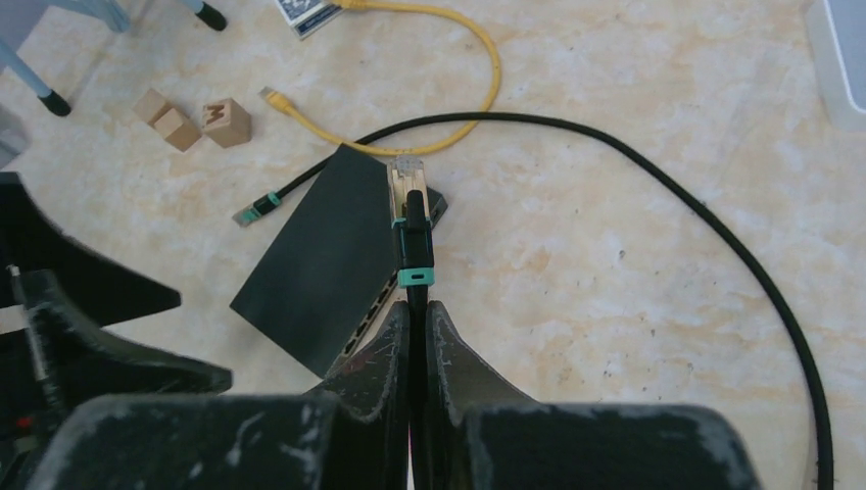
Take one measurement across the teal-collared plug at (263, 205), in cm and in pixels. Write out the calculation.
True size: about 4.5 cm
Edges: (236, 223), (278, 196)
Size in pixels = sqrt((278 - 236)^2 + (223 - 196)^2) = 50 px
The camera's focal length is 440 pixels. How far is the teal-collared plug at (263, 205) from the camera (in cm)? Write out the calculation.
Depth = focal length * true size / size in pixels = 440 * 4.5 / 50 = 39.6 cm
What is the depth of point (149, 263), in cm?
40.0
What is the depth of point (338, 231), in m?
0.337
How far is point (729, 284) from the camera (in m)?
0.289
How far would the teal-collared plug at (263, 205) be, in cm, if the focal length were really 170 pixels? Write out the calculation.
Depth = focal length * true size / size in pixels = 170 * 4.5 / 50 = 15.3 cm
